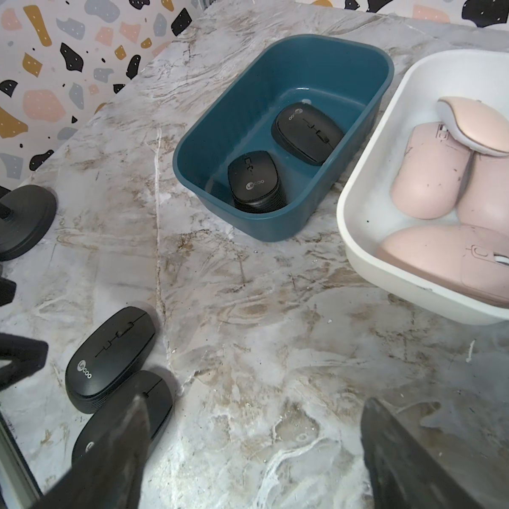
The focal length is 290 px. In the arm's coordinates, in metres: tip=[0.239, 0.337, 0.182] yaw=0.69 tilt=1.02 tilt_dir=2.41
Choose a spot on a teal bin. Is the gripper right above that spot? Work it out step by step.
Teal bin: pixel (325, 71)
Going straight down, the gripper lands at: (303, 427)
Gap right in the image ≈ 0.062 m
Gap up in the image ≈ 0.373 m
Image right, in the arm's axes = (cos(yaw), sin(yaw)) = (cos(0.69), sin(0.69)) = (0.771, 0.637)
Image up, in the arm's axes = (-sin(yaw), cos(yaw)) = (-0.637, 0.771)
Move = gap right × image right + gap up × image up = 0.062 × (0.771, 0.637) + 0.373 × (-0.637, 0.771) = (-0.190, 0.327) m
Goal = tip + move = (0.239, 0.337) + (-0.190, 0.327) = (0.049, 0.664) m
Distance to move = √((-0.190)² + 0.327²) = 0.378 m
Lined up (within 0.02 m)? 0.378 ≥ 0.02, so no
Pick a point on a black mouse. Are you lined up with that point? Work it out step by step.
Black mouse: pixel (113, 352)
Going straight down, the gripper lands at: (303, 427)
Gap right in the image ≈ -0.169 m
Gap up in the image ≈ 0.056 m
Image right, in the arm's axes = (cos(yaw), sin(yaw)) = (cos(0.69), sin(0.69)) = (0.771, 0.637)
Image up, in the arm's axes = (-sin(yaw), cos(yaw)) = (-0.637, 0.771)
Move = gap right × image right + gap up × image up = -0.169 × (0.771, 0.637) + 0.056 × (-0.637, 0.771) = (-0.166, -0.064) m
Goal = tip + move = (0.239, 0.337) + (-0.166, -0.064) = (0.073, 0.273) m
Distance to move = √((-0.166)² + (-0.064)²) = 0.178 m
Lined up (within 0.02 m)? 0.178 ≥ 0.02, so no
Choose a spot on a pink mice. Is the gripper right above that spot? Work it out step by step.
Pink mice: pixel (466, 258)
Going straight down, the gripper lands at: (303, 427)
Gap right in the image ≈ 0.140 m
Gap up in the image ≈ 0.106 m
Image right, in the arm's axes = (cos(yaw), sin(yaw)) = (cos(0.69), sin(0.69)) = (0.771, 0.637)
Image up, in the arm's axes = (-sin(yaw), cos(yaw)) = (-0.637, 0.771)
Move = gap right × image right + gap up × image up = 0.140 × (0.771, 0.637) + 0.106 × (-0.637, 0.771) = (0.040, 0.171) m
Goal = tip + move = (0.239, 0.337) + (0.040, 0.171) = (0.279, 0.508) m
Distance to move = √(0.040² + 0.171²) = 0.176 m
Lined up (within 0.02 m)? 0.176 ≥ 0.02, so no
